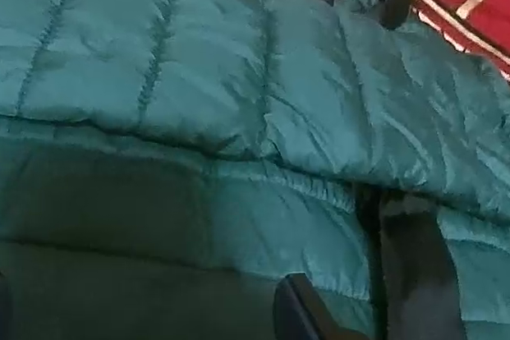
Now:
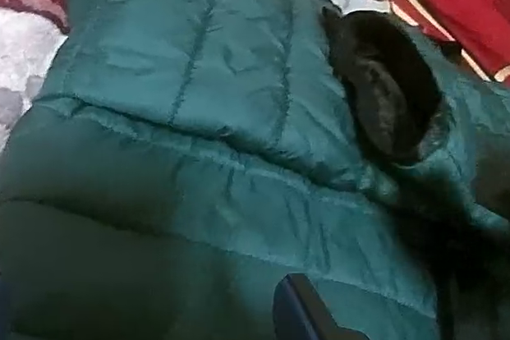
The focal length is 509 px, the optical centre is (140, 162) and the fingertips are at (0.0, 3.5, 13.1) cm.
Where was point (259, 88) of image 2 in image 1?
[123, 62]
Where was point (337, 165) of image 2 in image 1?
[224, 134]
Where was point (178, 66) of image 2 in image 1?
[26, 54]
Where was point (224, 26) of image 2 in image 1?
[86, 1]
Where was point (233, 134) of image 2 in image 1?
[91, 116]
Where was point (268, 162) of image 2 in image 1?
[144, 140]
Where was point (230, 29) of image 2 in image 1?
[93, 3]
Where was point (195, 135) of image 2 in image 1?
[56, 123]
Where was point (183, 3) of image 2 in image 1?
out of view
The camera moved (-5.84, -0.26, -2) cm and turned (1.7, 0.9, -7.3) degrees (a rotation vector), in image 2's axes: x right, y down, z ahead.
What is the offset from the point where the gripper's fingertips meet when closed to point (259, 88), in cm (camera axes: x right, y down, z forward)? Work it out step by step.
Same point in image 1: (123, 62)
Lens distortion: small
With the camera's turn undone = (123, 62) rotated by (-1.7, -0.9, 7.3) degrees = (127, 76)
Parallax in x = 127 - 259 = -132 px
Pixels from centre = 127 - 140 = -13 px
Depth = (focal length * move right - pixels from centre * move ahead) / parallax = (509 * (-5.84) - (-13) * (-2)) / (-132) = (-2972.56 - 26) / (-132) = -2998.56 / (-132) = 22.7 cm
Right of the camera: about 5.5 cm
Down from the camera: about -3.4 cm
Offset = (right, down, depth) - fingertips = (5.5, -3.4, 22.7) - (0.0, 3.5, 13.1) = (5.5, -6.9, 9.6) cm
Would the fingertips close on that exact spot? no
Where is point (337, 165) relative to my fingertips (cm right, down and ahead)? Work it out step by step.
Same point in image 1: (224, 134)
Lens distortion: too large to triangulate
Depth by eye: about 21.7 cm
Right of the camera: about 8.9 cm
Down from the camera: about 0.1 cm
Offset = (right, down, depth) - fingertips = (8.9, 0.1, 21.7) - (0.0, 3.5, 13.1) = (8.9, -3.4, 8.6) cm
Would the fingertips close on that exact spot? no
